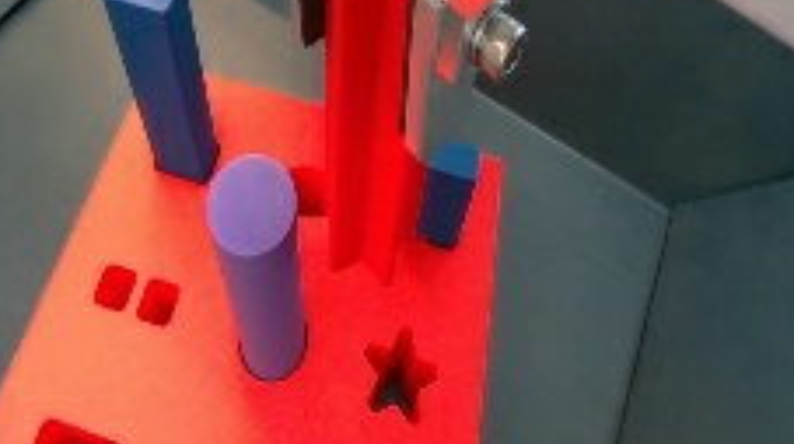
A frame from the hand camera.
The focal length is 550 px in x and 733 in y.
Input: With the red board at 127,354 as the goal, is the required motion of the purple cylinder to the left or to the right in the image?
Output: Left
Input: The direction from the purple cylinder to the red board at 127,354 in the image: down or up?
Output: Down
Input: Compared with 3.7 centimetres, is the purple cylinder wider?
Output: No
